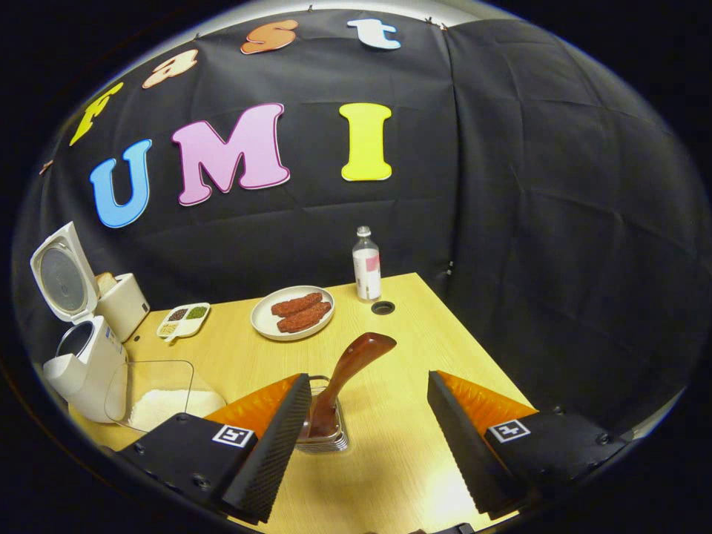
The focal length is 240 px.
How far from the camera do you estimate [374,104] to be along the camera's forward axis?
0.59 m

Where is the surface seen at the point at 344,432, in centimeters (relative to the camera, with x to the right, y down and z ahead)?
(-1.6, 21.1, 20.7)

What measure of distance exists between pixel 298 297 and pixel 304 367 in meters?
0.25

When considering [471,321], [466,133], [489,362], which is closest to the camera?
[489,362]

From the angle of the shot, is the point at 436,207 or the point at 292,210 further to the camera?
the point at 436,207

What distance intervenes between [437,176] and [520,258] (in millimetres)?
415

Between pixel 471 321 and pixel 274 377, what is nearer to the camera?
pixel 274 377

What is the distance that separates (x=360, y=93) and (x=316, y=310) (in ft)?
2.44

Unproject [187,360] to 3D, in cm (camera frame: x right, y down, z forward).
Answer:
(-37.7, 22.8, 38.9)

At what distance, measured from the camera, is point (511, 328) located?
66.1cm

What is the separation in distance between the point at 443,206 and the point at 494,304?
0.43m

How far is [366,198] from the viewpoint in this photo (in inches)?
28.23

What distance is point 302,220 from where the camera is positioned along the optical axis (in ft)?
2.29

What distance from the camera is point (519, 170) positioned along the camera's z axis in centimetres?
52.4

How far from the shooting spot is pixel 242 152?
0.57m

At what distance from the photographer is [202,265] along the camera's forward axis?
2.186 feet

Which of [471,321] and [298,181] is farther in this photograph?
[471,321]

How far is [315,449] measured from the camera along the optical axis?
0.612ft

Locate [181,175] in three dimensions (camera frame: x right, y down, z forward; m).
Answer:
(-0.542, -0.323, 0.534)

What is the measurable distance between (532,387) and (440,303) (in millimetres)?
577

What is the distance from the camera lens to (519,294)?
24.49 inches

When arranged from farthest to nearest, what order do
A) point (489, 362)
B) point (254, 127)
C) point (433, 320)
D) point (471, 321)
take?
1. point (471, 321)
2. point (254, 127)
3. point (433, 320)
4. point (489, 362)

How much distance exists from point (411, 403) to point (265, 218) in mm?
648
